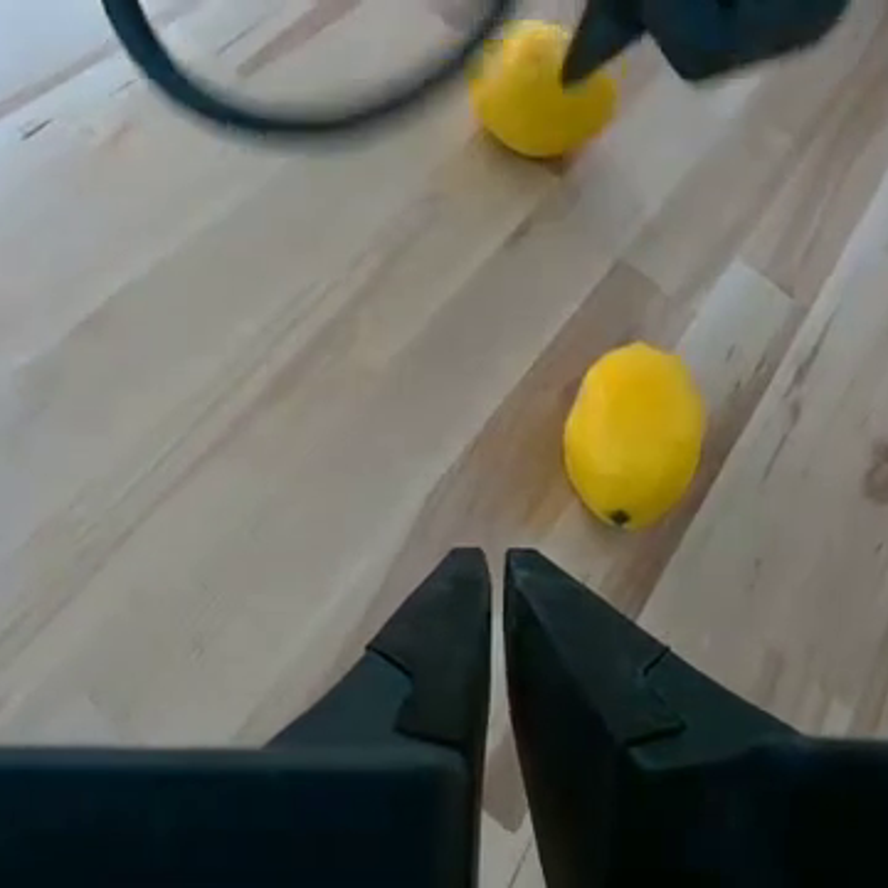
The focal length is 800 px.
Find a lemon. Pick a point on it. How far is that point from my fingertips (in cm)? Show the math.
Where the fingertips would meet: at (503, 590), depth ≈ 11.0 cm
Lemon: at (635, 420), depth ≈ 27.0 cm
Forward = object depth - fingertip depth = 27.0 - 11.0 = 16.0 cm
Right of the fingertips ≈ 5.9 cm
Down from the fingertips ≈ -2.9 cm
Straight-line distance = sqrt(forward^2 + right^2 + down^2) = sqrt(16.0^2 + 5.9^2 + (-2.9)^2) = 17.3 cm
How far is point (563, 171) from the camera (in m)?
0.378
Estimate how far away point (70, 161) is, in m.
0.309
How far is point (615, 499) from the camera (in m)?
0.272
